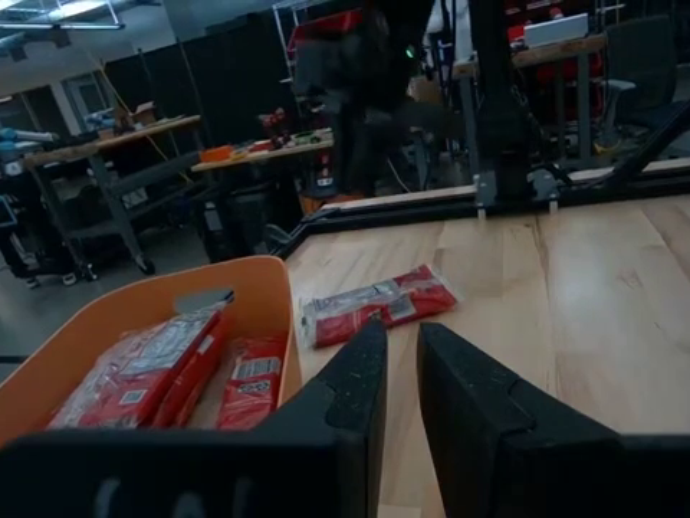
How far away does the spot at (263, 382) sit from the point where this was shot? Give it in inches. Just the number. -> 14.6
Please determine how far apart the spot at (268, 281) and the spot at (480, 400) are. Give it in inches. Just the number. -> 15.5
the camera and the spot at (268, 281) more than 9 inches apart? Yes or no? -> yes
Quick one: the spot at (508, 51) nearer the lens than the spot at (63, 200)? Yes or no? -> yes
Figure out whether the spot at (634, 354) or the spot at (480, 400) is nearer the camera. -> spot at (480, 400)
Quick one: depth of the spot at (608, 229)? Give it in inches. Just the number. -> 23.5
